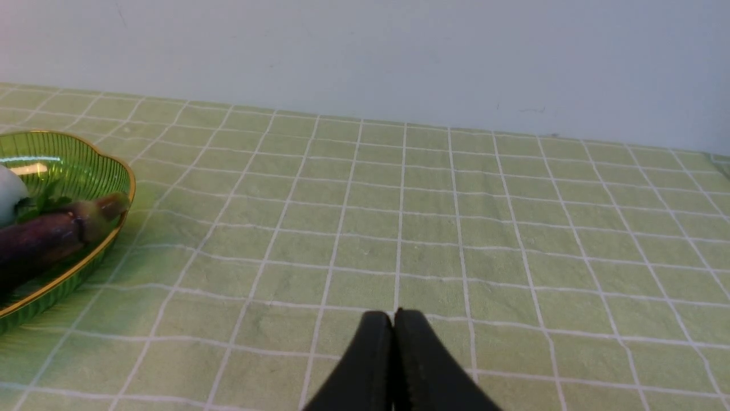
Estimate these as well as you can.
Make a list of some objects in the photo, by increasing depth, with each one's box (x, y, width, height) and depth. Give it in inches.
1. purple eggplant: [0, 192, 130, 102]; 11.8 in
2. white round object: [0, 165, 29, 63]; 13.4 in
3. green bowl: [0, 131, 136, 203]; 15.6 in

